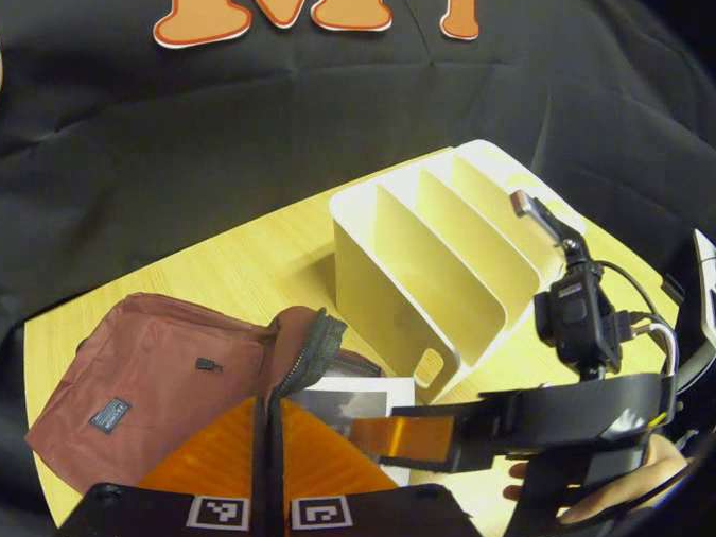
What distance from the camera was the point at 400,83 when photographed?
56.8 centimetres

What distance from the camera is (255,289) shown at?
52.0 centimetres

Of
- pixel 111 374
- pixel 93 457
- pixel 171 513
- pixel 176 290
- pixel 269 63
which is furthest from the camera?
pixel 176 290

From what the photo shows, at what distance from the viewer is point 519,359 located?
0.48m

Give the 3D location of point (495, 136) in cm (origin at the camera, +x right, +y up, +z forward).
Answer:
(49.7, 48.1, 100.1)

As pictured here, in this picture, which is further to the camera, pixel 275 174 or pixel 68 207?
pixel 275 174

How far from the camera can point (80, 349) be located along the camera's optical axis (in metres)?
0.29

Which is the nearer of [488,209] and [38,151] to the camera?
[38,151]

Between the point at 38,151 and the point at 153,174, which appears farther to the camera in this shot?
the point at 153,174

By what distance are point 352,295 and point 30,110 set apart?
49.0 cm

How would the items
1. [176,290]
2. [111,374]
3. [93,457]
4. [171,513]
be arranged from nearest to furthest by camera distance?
[171,513] → [93,457] → [111,374] → [176,290]

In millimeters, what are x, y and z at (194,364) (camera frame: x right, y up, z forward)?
(-180, -127, 338)

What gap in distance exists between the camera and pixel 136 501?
51 mm

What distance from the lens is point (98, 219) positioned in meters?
0.38

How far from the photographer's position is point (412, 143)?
0.75 meters

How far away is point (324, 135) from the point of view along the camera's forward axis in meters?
0.56

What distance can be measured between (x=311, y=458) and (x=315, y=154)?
1.917ft

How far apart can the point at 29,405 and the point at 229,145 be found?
0.57 m

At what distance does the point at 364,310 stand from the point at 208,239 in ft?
1.10

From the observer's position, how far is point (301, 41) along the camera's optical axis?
0.38m

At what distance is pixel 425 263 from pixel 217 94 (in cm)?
37.7

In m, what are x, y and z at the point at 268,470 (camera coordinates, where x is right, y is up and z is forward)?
(-0.023, -0.073, 0.087)

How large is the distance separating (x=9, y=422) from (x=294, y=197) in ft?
2.44
